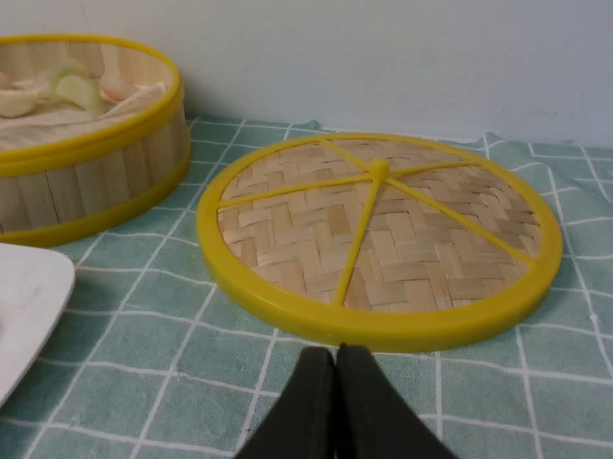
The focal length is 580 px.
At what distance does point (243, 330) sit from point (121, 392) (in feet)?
0.245

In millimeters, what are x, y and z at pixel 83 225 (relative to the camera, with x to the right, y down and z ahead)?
(-157, -3, 412)

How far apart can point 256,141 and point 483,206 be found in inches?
9.02

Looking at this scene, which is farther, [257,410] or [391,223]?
[391,223]

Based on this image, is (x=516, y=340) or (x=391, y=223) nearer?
(x=516, y=340)

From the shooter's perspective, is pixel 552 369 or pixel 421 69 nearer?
pixel 552 369

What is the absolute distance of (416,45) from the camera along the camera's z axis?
0.519 meters

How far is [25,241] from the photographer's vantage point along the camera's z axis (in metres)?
0.398

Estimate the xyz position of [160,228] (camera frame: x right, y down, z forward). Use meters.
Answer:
(-0.106, -0.001, 0.423)

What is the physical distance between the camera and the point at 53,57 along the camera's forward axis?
0.567 m

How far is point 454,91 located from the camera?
1.759 feet

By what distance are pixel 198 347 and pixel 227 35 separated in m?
0.327

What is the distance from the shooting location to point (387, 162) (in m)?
0.409

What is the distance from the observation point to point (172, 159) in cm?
46.2

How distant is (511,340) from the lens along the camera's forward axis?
334 mm

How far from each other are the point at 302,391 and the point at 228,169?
38.8 cm

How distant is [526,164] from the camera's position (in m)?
0.500

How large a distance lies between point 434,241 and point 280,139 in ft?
0.751

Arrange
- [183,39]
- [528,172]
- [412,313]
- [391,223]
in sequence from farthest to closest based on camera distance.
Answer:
[183,39], [528,172], [391,223], [412,313]

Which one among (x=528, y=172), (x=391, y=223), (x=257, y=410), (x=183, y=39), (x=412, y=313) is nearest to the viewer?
(x=257, y=410)

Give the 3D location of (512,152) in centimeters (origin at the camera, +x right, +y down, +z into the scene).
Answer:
(18.5, -7.0, 51.9)

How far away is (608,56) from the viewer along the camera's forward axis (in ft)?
1.628

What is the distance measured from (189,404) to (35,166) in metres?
0.189
